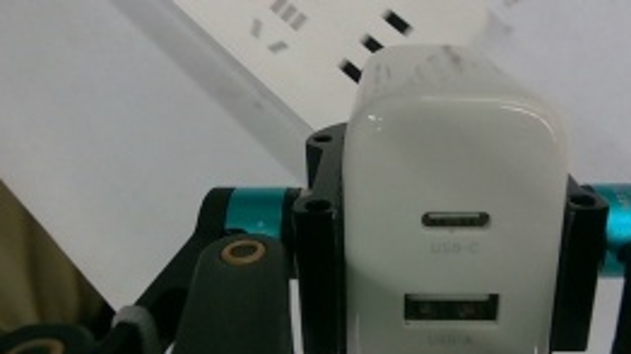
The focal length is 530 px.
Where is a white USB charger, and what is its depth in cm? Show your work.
Location: (453, 244)
Edge pixels: (345, 232), (562, 232)
Span in the image = 562 - 345 = 217 px
True span ≈ 3.1 cm
Depth = focal length · true span / span in the image = 530 · 3.1 / 217 = 7.6 cm
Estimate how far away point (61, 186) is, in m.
0.267
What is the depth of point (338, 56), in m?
0.223
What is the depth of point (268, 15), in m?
0.231
